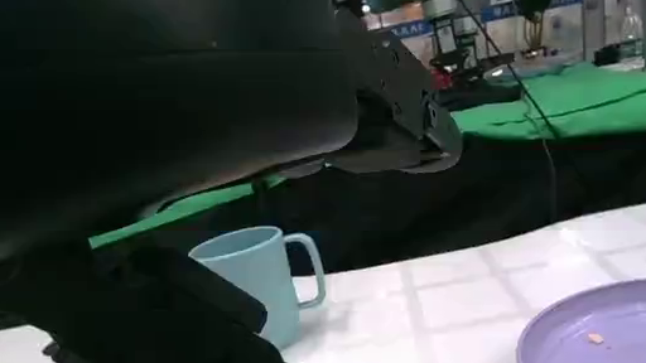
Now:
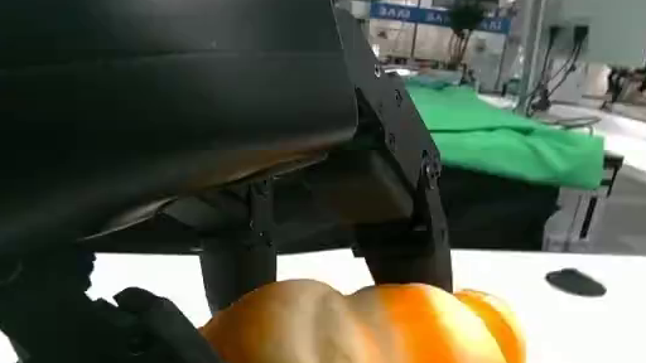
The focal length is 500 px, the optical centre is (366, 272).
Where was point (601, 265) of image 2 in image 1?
out of view
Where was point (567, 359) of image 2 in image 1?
out of view
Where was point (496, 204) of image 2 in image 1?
out of view
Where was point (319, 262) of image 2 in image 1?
[546, 237]
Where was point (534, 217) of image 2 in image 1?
out of view
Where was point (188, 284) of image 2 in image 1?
[456, 273]
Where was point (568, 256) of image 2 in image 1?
out of view
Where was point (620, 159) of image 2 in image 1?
out of view
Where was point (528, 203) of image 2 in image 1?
out of view
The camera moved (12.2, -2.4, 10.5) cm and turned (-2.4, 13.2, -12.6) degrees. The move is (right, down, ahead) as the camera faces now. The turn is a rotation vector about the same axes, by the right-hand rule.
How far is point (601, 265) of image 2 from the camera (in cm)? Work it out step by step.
Same point in image 1: out of view, so can't triangulate
Depth by eye ≈ 54.8 cm
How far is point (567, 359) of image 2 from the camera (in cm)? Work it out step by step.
Same point in image 1: out of view, so can't triangulate
Depth by eye ≈ 35.9 cm
